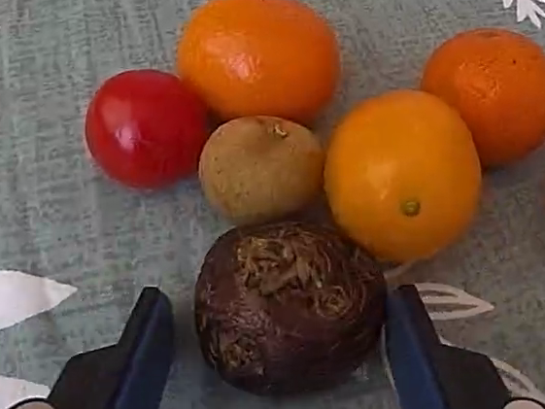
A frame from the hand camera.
The small tan fruit at pixel (261,169) is where the red tomato at pixel (145,127) has to end up. Which way does it move, left or right?

Right

Keeping the dark brown wrinkled fruit at pixel (290,320) where it is, which way must the red tomato at pixel (145,127) be moved to reach it, right or left?

Right

From this view, does the red tomato at pixel (145,127) appear wider than 10 millimetres? Reply YES or NO.

YES

To get the small tan fruit at pixel (261,169) to the dark brown wrinkled fruit at pixel (290,320), which way does it have to go in the frame: down or up?

Down

Which direction in the image, down or up, should the red tomato at pixel (145,127) be moved toward the dark brown wrinkled fruit at pixel (290,320)?

Down

